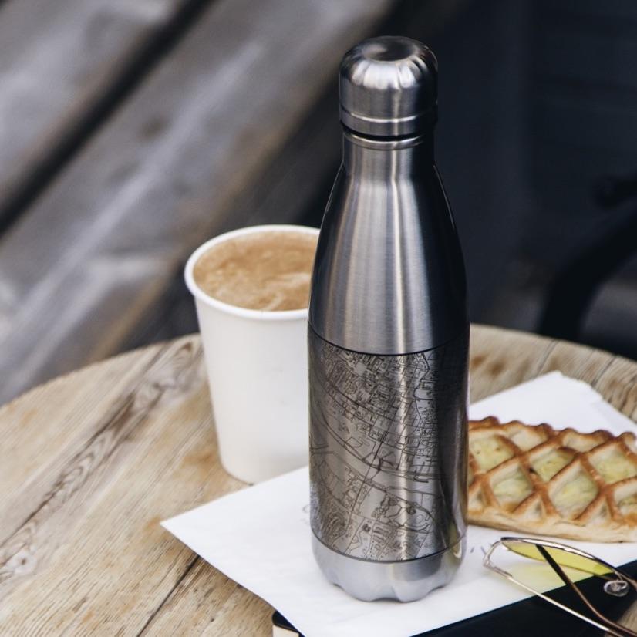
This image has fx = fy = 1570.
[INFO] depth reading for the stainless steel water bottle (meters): 0.678
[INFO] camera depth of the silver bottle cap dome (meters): 0.636
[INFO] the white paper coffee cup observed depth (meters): 0.831
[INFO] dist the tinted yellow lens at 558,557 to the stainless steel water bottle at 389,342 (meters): 0.159
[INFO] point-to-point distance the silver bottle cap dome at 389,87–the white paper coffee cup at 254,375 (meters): 0.238
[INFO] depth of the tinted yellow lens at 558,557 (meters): 0.761
